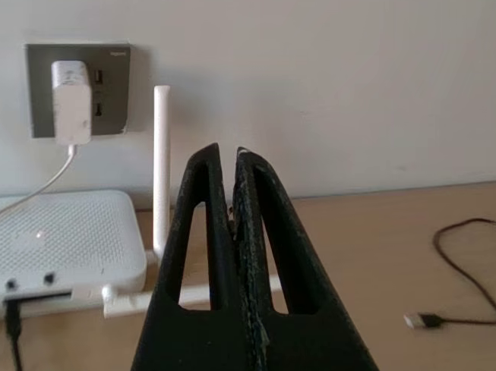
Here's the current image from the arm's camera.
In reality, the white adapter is 3.4 cm wide.
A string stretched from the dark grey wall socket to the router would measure 17.8 cm.
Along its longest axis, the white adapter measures 7.5 cm.
